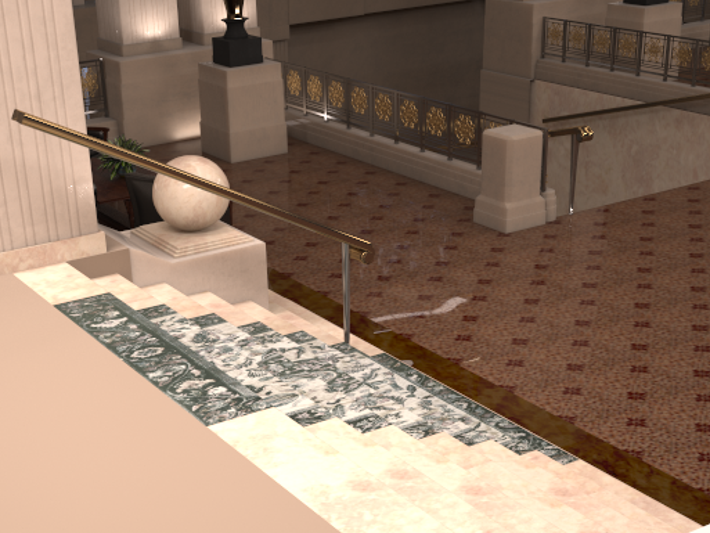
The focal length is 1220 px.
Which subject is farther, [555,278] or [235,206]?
[235,206]

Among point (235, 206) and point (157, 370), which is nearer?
point (157, 370)

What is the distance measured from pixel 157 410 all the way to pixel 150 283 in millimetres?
2408

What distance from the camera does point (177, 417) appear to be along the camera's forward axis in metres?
5.16

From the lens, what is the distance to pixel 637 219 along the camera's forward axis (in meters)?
10.9

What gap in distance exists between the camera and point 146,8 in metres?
14.0

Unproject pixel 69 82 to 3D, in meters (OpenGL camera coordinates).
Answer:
(-1.60, 1.03, -6.97)

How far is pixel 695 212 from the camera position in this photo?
36.4 feet

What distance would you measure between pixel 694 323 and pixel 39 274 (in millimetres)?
4491

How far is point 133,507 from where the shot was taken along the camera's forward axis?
14.5ft

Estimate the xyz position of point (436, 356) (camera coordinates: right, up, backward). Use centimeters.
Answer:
(54, -60, -818)

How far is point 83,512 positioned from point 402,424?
6.44 feet

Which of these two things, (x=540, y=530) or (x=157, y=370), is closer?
(x=540, y=530)

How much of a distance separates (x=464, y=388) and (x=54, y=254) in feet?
8.68

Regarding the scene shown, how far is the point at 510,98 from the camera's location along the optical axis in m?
17.4

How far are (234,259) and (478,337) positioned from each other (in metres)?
1.82

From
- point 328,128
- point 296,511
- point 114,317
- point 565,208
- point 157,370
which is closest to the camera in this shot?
point 296,511

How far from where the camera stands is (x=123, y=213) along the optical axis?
1127 cm

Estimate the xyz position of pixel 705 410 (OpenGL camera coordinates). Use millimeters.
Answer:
(2074, -860, -7319)

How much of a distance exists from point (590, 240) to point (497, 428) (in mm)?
4268

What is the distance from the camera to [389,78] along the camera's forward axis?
81.1 feet

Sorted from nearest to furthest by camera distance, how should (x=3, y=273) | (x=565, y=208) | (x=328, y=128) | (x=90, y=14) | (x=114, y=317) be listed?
1. (x=114, y=317)
2. (x=3, y=273)
3. (x=328, y=128)
4. (x=565, y=208)
5. (x=90, y=14)

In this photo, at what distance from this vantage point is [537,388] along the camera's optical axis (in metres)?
7.66
